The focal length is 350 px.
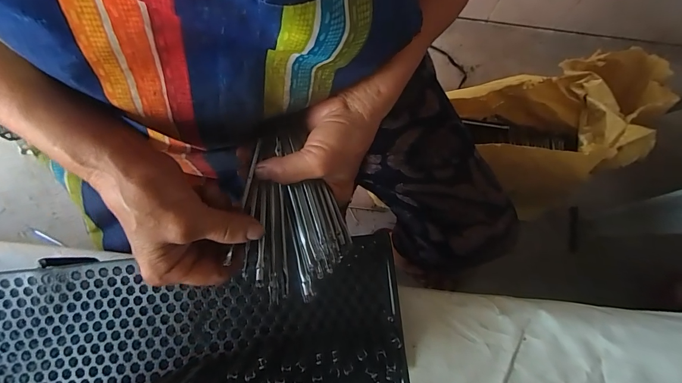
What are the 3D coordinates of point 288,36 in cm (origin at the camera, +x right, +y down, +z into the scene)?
(-2.7, -7.9, 18.0)

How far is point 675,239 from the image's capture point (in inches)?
34.67

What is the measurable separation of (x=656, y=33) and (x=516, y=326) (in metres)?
1.220

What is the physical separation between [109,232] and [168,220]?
25.2 centimetres

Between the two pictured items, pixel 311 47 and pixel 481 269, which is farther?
pixel 481 269

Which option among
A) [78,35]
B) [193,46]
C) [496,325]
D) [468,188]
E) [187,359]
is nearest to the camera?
[78,35]

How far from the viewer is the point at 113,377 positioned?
0.288 metres

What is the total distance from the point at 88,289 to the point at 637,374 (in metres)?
0.536

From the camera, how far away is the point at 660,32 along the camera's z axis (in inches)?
42.11

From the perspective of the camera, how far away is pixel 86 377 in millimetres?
290

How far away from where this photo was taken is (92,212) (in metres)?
0.395

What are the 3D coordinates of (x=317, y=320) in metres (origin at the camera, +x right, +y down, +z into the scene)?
(-0.020, 0.110, 0.299)

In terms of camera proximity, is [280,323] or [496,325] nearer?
[280,323]

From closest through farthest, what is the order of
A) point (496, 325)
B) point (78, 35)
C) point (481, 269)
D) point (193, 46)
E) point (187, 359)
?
1. point (78, 35)
2. point (193, 46)
3. point (187, 359)
4. point (496, 325)
5. point (481, 269)

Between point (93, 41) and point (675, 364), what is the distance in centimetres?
56.6

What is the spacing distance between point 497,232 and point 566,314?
109 millimetres

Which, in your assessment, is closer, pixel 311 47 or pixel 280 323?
pixel 311 47

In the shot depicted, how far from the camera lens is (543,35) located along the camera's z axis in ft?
3.661

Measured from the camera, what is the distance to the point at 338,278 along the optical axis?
30.8 centimetres

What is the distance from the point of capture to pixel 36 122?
22.1cm

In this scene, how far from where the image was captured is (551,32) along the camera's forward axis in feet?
3.630

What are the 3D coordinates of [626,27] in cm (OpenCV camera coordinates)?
(86.1, -49.5, 105.9)

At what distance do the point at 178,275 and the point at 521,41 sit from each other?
1196 mm
